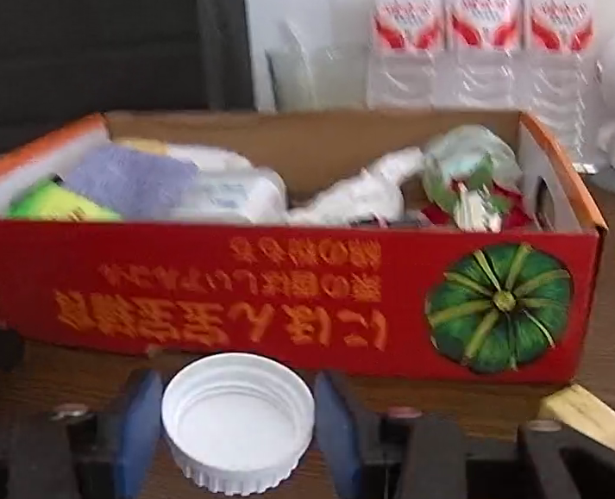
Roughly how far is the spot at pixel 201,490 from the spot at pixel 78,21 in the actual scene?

The estimated distance from the spot at pixel 78,21 to the spot at pixel 201,490 is 406 millimeters.

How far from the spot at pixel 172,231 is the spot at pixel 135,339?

The spot at pixel 135,339 and the spot at pixel 172,231 are 62 millimeters apart.

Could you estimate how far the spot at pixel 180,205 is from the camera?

Measured from the camera, the spot at pixel 180,205 is 355 millimeters away.

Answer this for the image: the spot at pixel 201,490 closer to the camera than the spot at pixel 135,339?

yep

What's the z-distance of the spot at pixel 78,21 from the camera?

From the lens, the spot at pixel 78,21 is about 476 millimeters away.

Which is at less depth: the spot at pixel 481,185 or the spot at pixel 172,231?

For the spot at pixel 481,185 versus the spot at pixel 172,231, closer to the camera is the spot at pixel 172,231.

